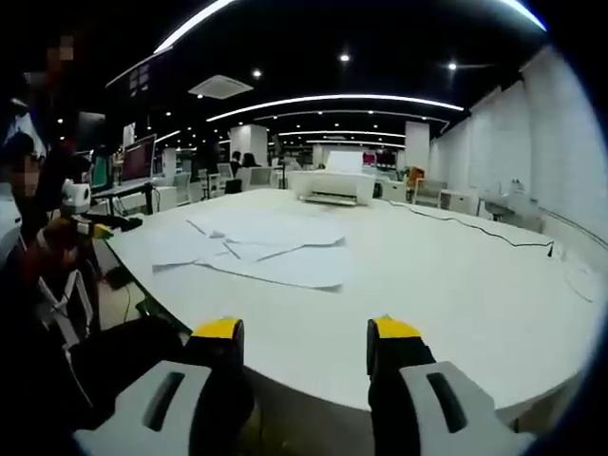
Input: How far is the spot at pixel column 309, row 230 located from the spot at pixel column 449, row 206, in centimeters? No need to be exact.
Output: 317 centimeters
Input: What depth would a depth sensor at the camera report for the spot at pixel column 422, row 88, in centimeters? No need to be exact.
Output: 275 centimeters
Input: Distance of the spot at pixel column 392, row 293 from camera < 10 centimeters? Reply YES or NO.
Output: NO
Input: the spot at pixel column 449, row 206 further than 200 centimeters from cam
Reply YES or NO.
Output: YES
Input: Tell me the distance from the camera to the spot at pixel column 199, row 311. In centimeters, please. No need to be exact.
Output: 22 centimeters
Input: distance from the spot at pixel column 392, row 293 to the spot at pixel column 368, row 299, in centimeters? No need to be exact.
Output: 5 centimeters
